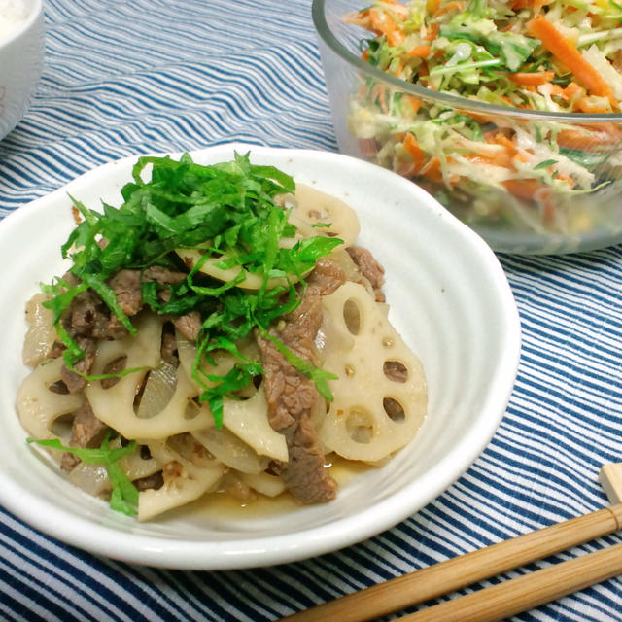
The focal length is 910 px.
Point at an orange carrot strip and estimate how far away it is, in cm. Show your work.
Location: (570, 56)
Edge pixels: (532, 19), (615, 102)
Span in the image = sqrt((615 - 532)**2 + (102 - 19)**2) = 117 px
Actual span ~ 4.8 cm
Depth = focal length * actual span / span in the image = 910 * 4.8 / 117 = 37.3 cm
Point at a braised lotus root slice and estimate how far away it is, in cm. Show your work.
Location: (368, 379)
Edge pixels: (353, 284), (380, 459)
Span in the image = sqrt((380 - 353)**2 + (459 - 284)**2) = 177 px
Actual span ~ 5.5 cm
Depth = focal length * actual span / span in the image = 910 * 5.5 / 177 = 28.3 cm
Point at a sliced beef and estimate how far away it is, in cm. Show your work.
Location: (299, 390)
Edge pixels: (297, 499), (319, 261)
Span in the image = sqrt((319 - 297)**2 + (499 - 261)**2) = 239 px
Actual span ~ 6.8 cm
Depth = focal length * actual span / span in the image = 910 * 6.8 / 239 = 25.9 cm
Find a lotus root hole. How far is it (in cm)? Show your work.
Location: (360, 425)
Edge pixels: (355, 406), (363, 443)
Span in the image = sqrt((363 - 355)**2 + (443 - 406)**2) = 38 px
Actual span ~ 1.2 cm
Depth = focal length * actual span / span in the image = 910 * 1.2 / 38 = 28.7 cm
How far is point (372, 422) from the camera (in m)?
0.28
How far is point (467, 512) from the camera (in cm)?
29.2
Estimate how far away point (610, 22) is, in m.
0.39
